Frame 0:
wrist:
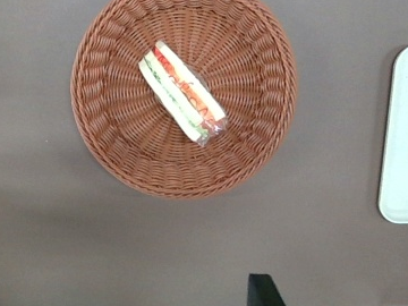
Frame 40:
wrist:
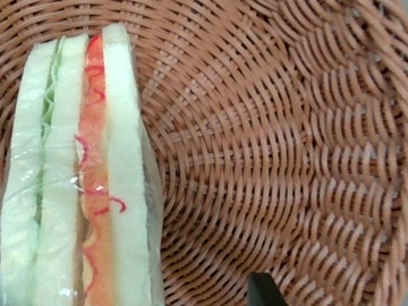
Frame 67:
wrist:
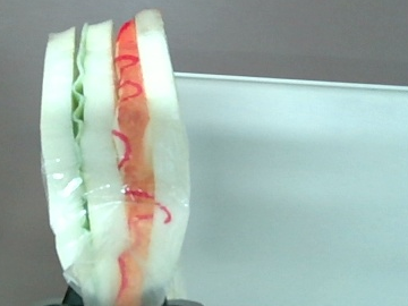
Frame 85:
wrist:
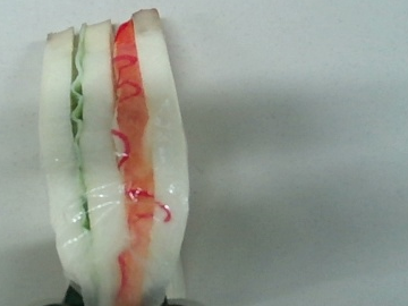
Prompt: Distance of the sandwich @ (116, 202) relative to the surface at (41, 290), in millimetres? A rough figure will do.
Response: 115 mm

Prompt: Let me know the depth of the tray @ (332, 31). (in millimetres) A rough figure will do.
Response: 208 mm

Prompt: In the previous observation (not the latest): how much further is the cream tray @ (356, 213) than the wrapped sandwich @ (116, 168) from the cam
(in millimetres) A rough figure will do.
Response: 270 mm

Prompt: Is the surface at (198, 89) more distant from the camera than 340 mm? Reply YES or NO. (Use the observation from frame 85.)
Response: NO

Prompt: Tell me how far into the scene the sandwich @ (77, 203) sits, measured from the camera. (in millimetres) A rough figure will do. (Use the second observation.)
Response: 145 mm

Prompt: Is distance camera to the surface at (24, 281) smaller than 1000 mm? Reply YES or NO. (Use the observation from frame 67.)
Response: YES

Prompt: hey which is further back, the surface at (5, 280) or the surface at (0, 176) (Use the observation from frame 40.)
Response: the surface at (0, 176)

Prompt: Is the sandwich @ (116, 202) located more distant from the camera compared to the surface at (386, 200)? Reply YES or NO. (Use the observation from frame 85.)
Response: NO

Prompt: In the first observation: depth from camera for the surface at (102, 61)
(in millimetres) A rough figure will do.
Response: 579 mm

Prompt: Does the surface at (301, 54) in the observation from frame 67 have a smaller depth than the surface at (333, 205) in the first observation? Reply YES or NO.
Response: YES

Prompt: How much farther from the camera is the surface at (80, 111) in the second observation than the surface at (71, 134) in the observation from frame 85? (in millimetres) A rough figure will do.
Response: 29 mm

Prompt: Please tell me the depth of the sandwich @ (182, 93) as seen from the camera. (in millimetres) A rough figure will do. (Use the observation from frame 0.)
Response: 531 mm

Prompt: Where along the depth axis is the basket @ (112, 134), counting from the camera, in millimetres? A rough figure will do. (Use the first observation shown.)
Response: 607 mm

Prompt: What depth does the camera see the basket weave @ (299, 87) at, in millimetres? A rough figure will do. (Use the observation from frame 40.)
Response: 231 mm

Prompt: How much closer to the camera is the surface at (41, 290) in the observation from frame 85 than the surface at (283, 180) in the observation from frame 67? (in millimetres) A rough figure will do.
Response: 183 mm

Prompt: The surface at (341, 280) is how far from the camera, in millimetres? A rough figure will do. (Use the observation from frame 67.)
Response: 418 mm

